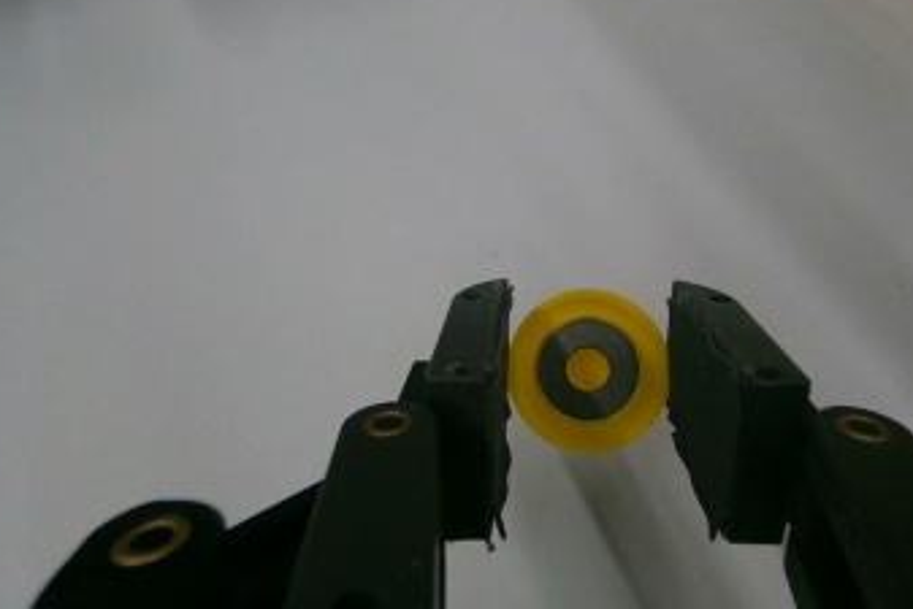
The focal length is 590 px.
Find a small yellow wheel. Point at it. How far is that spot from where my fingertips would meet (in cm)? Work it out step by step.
Where the fingertips would meet: pixel (576, 318), depth ≈ 11.2 cm
Small yellow wheel: pixel (589, 347), depth ≈ 8.6 cm
Ahead = object depth − fingertip depth = 8.6 − 11.2 = -2.6 cm
Right of the fingertips ≈ 0.0 cm
Down from the fingertips ≈ 0.3 cm
Total distance = √(ahead² + right² + down²) = √((-2.6)² + 0.0² + 0.3²) = 2.6 cm
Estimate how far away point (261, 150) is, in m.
0.189
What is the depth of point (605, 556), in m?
0.125
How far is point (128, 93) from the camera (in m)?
0.208
